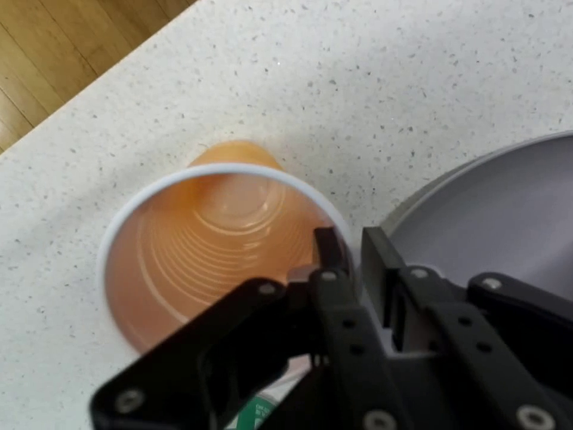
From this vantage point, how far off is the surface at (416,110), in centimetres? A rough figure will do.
Close to 24 centimetres.
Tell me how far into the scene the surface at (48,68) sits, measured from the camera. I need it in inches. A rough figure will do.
About 42 inches from the camera.
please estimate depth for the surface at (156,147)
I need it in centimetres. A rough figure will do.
Depth: 26 centimetres.
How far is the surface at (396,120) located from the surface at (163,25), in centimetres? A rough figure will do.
It's about 95 centimetres.
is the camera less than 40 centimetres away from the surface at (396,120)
Yes
